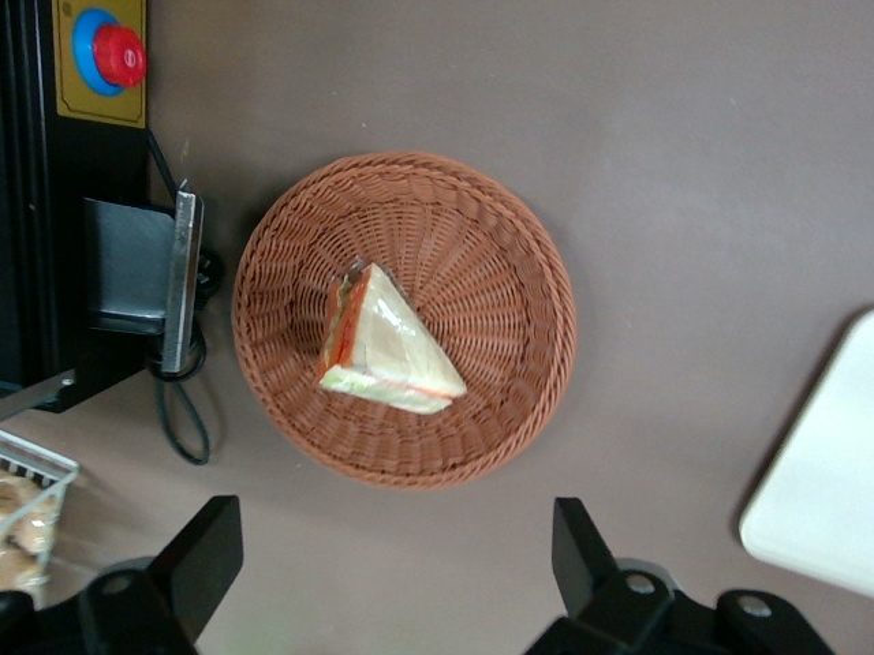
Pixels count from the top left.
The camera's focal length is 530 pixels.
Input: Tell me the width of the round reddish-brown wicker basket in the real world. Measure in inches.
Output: 11
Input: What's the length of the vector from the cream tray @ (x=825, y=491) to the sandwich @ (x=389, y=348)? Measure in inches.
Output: 17
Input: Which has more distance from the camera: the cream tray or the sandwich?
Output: cream tray
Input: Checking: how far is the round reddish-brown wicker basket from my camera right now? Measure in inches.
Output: 18
